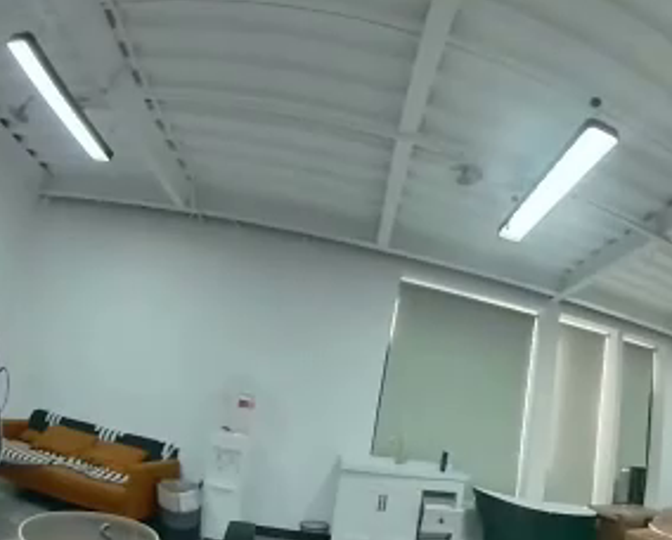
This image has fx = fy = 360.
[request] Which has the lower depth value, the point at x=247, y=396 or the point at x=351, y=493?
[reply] The point at x=351, y=493
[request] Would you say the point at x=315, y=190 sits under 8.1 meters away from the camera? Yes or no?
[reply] Yes
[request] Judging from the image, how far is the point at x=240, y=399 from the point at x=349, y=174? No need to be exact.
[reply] 1.9 meters
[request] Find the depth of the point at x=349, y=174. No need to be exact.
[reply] 3.0 meters
